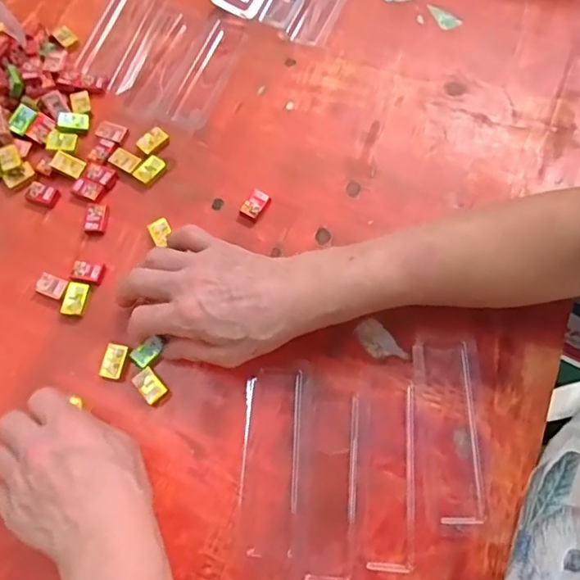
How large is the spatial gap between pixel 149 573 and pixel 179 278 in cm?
17.7

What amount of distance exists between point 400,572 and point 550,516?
10.7cm

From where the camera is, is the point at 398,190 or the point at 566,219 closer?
the point at 566,219

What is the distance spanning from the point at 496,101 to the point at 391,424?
0.310 meters

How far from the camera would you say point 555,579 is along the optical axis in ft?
0.894

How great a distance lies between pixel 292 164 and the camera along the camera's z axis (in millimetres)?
464

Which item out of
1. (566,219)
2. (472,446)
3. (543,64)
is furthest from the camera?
(543,64)

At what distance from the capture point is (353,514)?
35.9 cm

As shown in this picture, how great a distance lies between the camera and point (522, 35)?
51.5 centimetres

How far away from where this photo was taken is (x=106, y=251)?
440 millimetres

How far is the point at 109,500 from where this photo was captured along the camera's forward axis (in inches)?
11.90

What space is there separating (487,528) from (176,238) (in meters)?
0.291

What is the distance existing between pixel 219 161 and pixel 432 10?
0.263 m

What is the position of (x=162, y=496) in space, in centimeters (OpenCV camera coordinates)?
(-8.8, 14.3, 36.9)

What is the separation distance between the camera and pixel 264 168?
46.3 cm

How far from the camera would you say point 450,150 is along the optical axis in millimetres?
462

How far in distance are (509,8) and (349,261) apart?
0.351 meters

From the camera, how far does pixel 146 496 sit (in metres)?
0.315

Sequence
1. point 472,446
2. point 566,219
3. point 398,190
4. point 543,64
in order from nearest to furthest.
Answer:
point 566,219, point 472,446, point 398,190, point 543,64

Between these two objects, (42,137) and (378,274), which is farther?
(42,137)

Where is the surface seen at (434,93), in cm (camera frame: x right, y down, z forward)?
(13.3, -18.1, 48.9)

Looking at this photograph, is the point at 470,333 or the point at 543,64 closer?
the point at 470,333

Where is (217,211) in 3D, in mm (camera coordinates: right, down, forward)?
(-62, -66, 451)
